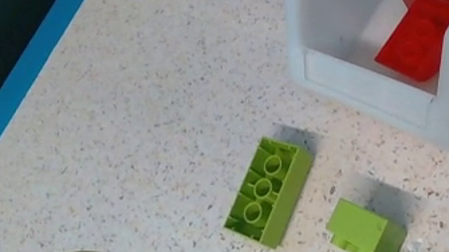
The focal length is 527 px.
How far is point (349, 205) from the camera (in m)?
0.28
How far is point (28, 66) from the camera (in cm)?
59.5
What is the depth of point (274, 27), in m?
0.42
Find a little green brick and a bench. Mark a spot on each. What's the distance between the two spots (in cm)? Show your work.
Little green brick: pixel (366, 229), depth ≈ 27.4 cm
Bench: pixel (176, 91), depth ≈ 44.4 cm
Difference in the image plane ≈ 15.5 cm
Depth difference = 44.4 - 27.4 = 17.0 cm
Distance = sqrt(difference in the image plane^2 + depth difference^2) = sqrt(15.5^2 + 17.0^2) = 23.0 cm
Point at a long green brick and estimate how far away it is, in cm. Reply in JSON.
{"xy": [267, 189], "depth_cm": 33.8}
